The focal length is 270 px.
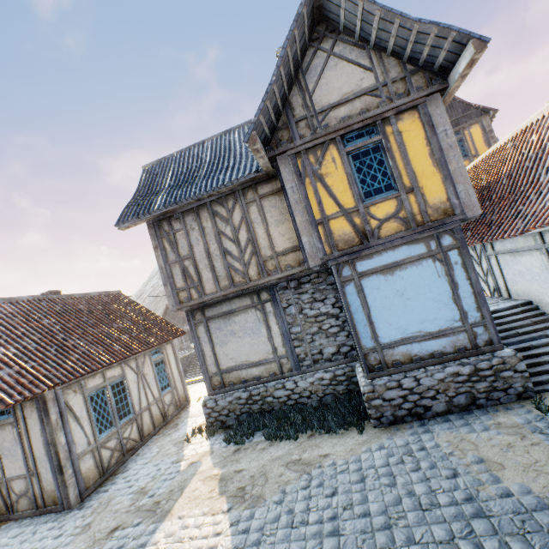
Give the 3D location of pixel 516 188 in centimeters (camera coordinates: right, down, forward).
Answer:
(673, -240, 763)

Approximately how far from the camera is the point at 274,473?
5777mm

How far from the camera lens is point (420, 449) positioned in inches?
206

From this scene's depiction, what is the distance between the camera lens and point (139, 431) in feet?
30.2

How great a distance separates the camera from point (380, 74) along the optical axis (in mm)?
6609

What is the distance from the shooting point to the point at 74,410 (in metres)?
7.39

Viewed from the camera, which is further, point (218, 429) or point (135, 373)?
point (135, 373)

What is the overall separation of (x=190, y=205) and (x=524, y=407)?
9493mm

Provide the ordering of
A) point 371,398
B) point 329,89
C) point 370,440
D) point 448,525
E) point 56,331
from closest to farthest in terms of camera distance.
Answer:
point 448,525 → point 370,440 → point 371,398 → point 329,89 → point 56,331

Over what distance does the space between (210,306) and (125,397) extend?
4.16 metres

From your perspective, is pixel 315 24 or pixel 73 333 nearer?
pixel 315 24

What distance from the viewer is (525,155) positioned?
25.1ft

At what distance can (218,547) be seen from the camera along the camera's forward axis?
441cm

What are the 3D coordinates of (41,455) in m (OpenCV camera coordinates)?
(-5.87, 4.55, 6.91)

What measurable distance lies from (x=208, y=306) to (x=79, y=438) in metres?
4.80

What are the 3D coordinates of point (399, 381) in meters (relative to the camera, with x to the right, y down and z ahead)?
(2.83, 2.42, 6.22)

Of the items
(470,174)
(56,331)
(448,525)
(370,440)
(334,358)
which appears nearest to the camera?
(448,525)

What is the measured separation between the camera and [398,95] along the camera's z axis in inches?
255

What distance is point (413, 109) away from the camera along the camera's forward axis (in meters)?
6.50

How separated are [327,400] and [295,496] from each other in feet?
10.9

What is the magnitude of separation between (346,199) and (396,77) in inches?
119

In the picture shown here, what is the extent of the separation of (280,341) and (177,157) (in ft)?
26.3

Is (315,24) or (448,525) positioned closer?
(448,525)
